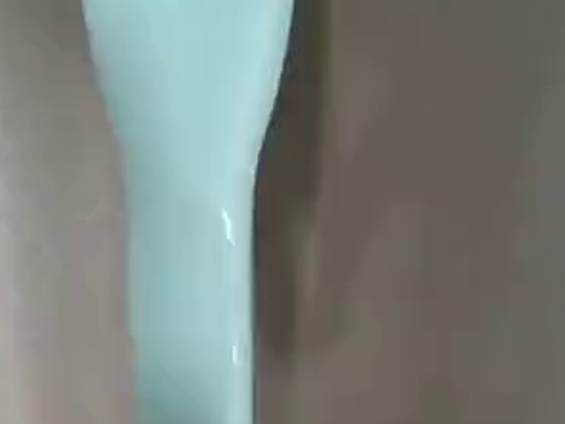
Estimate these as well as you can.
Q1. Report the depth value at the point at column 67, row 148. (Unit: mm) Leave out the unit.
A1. 198

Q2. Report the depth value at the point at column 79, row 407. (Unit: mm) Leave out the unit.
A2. 227

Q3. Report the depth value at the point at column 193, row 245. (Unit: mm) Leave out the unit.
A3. 135

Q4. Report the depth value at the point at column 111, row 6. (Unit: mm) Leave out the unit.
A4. 134

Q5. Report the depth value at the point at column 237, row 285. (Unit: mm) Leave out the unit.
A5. 137

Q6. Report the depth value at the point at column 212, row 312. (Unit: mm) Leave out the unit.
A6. 135

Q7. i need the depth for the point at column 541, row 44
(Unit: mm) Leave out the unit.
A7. 195

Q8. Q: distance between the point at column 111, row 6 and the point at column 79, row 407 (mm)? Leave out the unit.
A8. 140

